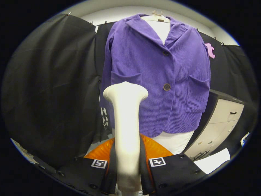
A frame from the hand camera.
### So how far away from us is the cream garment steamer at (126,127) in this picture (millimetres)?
Close to 112 millimetres.

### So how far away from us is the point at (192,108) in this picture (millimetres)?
Close to 263 millimetres.

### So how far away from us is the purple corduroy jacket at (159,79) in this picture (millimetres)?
Close to 264 millimetres.

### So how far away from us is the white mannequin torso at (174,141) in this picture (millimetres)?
Close to 295 millimetres.

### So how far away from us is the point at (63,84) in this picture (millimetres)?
Close to 590 millimetres.

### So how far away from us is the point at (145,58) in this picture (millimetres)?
Close to 261 millimetres.

